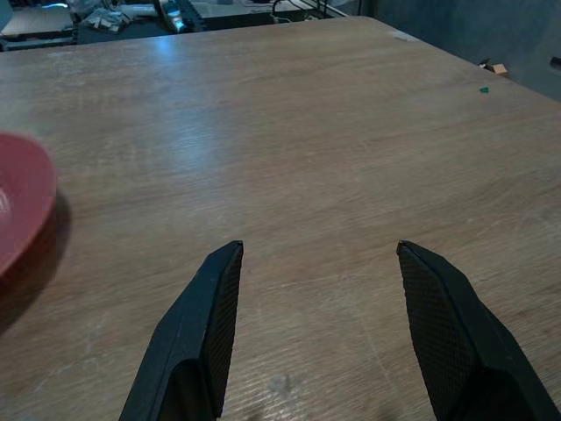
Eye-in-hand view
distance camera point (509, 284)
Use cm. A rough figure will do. Approximately 20 cm
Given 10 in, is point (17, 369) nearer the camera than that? Yes
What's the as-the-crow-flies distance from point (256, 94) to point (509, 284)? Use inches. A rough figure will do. Approximately 12 in
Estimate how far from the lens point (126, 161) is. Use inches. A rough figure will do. Approximately 12 in
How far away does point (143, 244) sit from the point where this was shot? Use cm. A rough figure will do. Approximately 22 cm
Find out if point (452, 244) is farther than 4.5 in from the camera Yes
